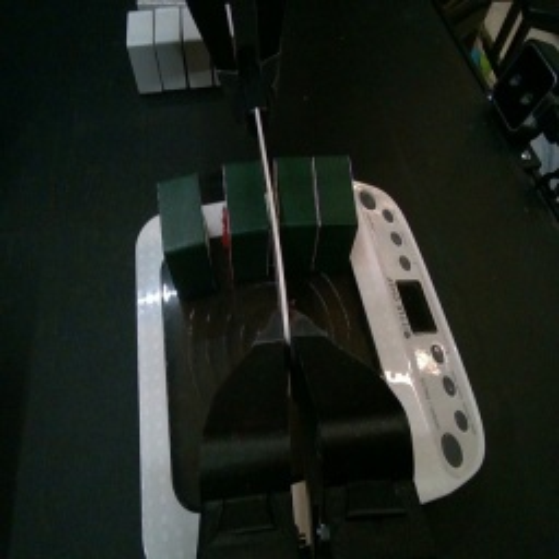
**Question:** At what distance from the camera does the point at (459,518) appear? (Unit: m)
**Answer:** 0.198 meters.

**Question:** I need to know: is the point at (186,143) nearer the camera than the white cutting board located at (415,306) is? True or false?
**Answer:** False.

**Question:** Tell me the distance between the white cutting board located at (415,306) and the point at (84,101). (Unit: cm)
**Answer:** 30.6 centimeters.

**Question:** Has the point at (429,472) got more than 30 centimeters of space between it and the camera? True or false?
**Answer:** False.

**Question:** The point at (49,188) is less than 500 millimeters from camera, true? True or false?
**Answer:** True.

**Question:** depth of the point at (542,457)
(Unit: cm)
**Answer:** 21.2 centimeters.

